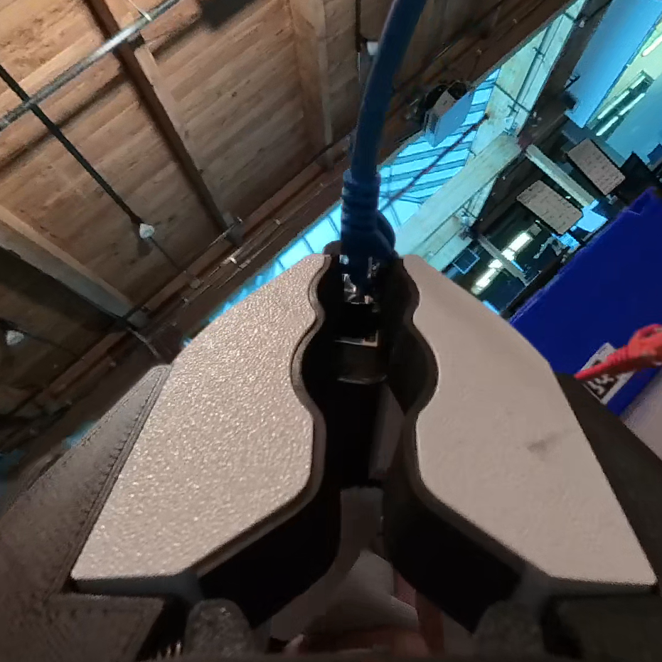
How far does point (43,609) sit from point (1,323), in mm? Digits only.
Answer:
4971
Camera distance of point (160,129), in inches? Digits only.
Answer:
162.6
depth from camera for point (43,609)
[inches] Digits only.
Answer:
2.5
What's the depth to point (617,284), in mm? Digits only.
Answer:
429
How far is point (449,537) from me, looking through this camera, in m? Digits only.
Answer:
0.070
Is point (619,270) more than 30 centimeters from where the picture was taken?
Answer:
yes
